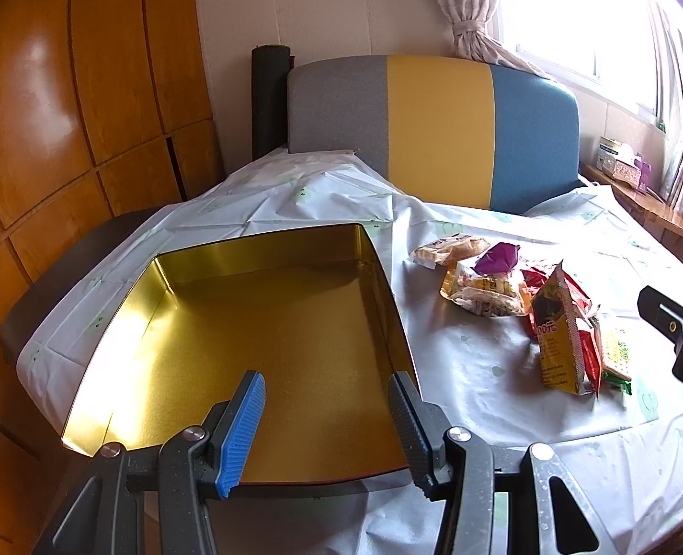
**Question:** Note to self: check how much farther the spot at (x=364, y=321) is from the camera than the spot at (x=260, y=393). (Unit: cm) Round it. Just the number.
**Answer:** 18

**Question:** Given 37 centimeters, is the spot at (x=392, y=352) nearer the camera than that?
**Answer:** Yes

**Question:** Tell me the distance from the camera to the spot at (x=519, y=116). (Unit: cm) Round it. Just the number.
**Answer:** 77

**Question:** Camera distance of the spot at (x=502, y=384)? (Unit: cm) Round it. Just the number.
**Answer:** 21

**Question:** What is the distance between the camera and the spot at (x=492, y=228)? (Unit: cm) Round it. Just the number.
**Answer:** 43

**Question:** How far away does the spot at (x=498, y=167) sit from the point where this was shot? (Unit: cm) Round it. Just the number.
**Answer:** 87

